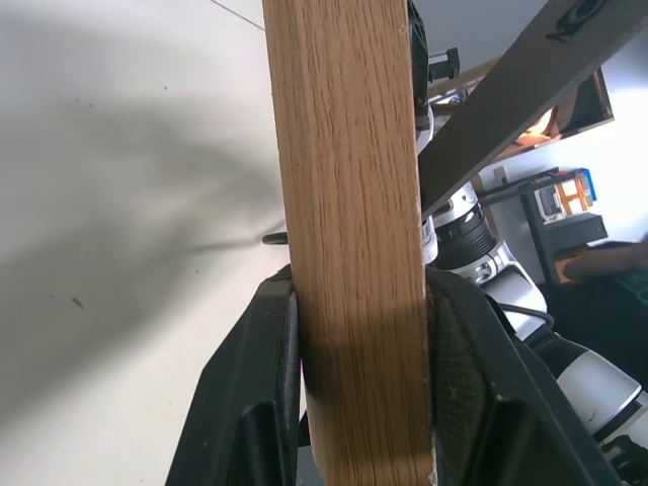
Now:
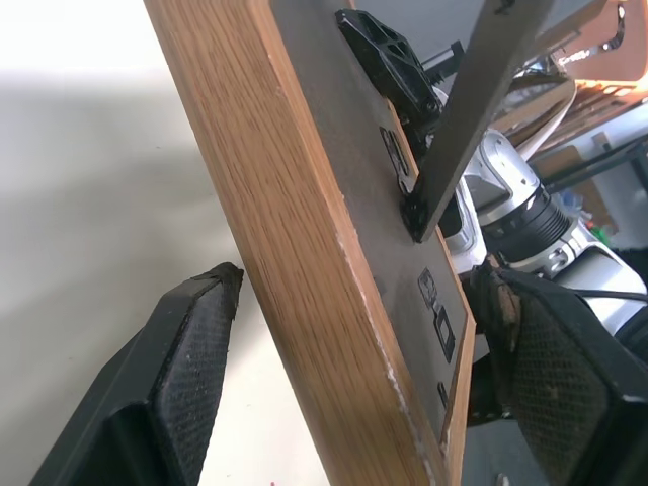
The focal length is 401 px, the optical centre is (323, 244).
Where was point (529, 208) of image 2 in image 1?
[466, 221]
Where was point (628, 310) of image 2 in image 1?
[531, 325]
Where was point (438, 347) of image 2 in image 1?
hidden
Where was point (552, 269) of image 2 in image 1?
[476, 281]
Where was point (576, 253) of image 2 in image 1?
[498, 269]
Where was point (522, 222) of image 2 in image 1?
[459, 233]
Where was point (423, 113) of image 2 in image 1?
hidden
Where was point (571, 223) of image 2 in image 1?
[497, 241]
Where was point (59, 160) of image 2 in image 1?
out of view
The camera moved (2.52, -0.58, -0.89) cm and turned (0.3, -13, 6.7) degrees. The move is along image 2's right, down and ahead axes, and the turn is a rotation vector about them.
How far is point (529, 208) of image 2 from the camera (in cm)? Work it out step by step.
In image 1: (466, 221)
Lens distortion: small
Without the rotation = (466, 221) rotated by (-0.3, 13, -6.7) degrees = (575, 196)
Shift in x = 575 − 529 = 46 px
Pixels from centre = 575 − 323 = 252 px
Depth = (focal length × move right − pixels from centre × move ahead) ÷ shift = (401 × 2.52 − 252 × (-0.89)) ÷ 46 = (1010.52 − (-224.28)) ÷ 46 = 1234.8 ÷ 46 = 26.8 cm
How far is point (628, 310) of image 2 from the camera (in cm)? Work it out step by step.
In image 1: (531, 325)
Lens distortion: small
Without the rotation = (531, 325) rotated by (-0.3, 13, -6.7) degrees = (675, 306)
Shift in x = 675 − 628 = 47 px
Pixels from centre = 675 − 323 = 352 px
Depth = (focal length × move right − pixels from centre × move ahead) ÷ shift = (401 × 2.52 − 352 × (-0.89)) ÷ 47 = (1010.52 − (-313.28)) ÷ 47 = 1323.8 ÷ 47 = 28.2 cm
